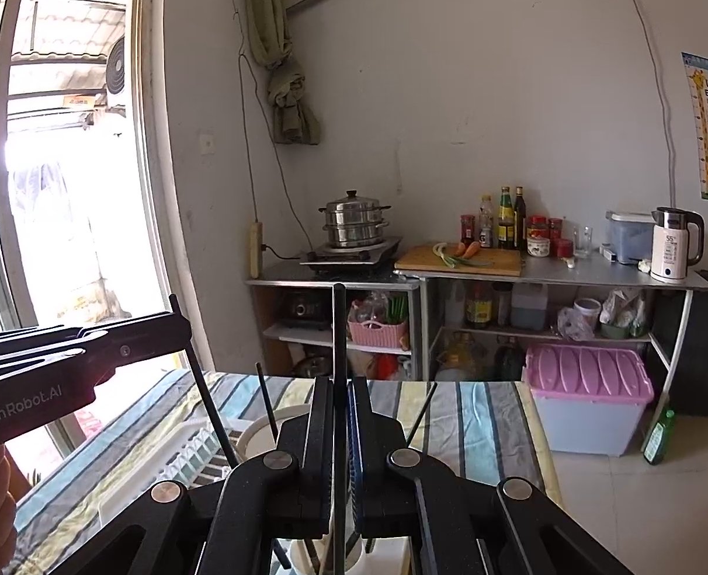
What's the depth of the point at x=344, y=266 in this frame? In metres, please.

1.32 m.

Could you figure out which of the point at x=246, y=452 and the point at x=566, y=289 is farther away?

The point at x=566, y=289.

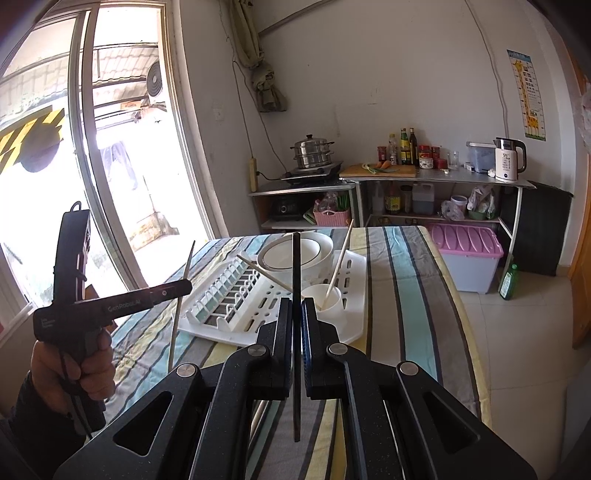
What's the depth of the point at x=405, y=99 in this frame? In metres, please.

1.14 m.

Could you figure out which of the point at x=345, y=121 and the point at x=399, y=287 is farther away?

The point at x=345, y=121.

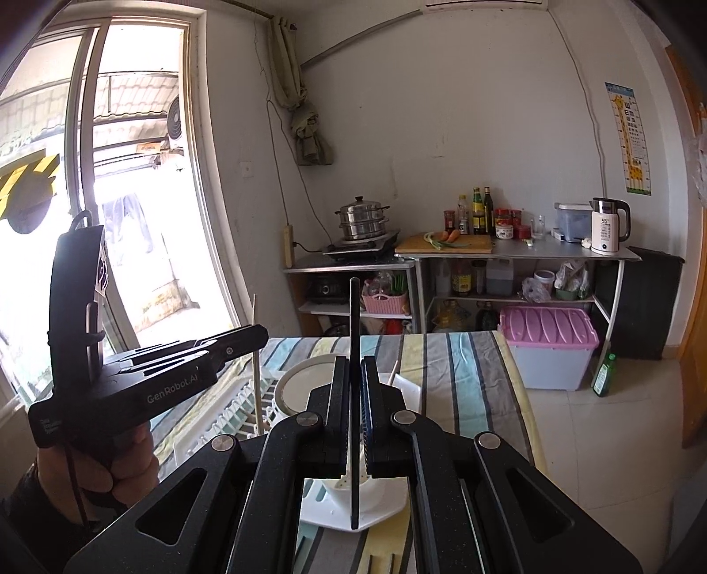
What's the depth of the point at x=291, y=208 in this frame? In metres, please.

1.48 m.

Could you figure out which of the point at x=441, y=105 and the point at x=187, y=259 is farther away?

The point at x=187, y=259.

